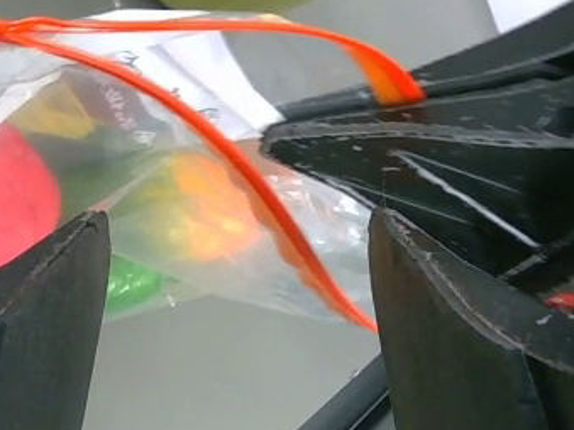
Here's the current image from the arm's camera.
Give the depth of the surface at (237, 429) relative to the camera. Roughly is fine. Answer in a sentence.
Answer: That's 42 cm.
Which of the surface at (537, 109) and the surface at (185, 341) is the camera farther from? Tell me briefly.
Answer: Farther: the surface at (185, 341)
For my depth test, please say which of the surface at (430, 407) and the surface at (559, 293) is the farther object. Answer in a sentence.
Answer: The more distant is the surface at (559, 293).
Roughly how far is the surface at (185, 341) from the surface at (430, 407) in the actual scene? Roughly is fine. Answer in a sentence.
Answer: I'd say 31 cm.
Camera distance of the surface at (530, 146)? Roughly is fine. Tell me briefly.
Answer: Close to 17 cm.
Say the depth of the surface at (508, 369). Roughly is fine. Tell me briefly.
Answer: Around 8 cm.
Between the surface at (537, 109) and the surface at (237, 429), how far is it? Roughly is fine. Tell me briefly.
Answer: roughly 32 cm
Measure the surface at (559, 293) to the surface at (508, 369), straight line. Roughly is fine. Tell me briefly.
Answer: Roughly 12 cm.
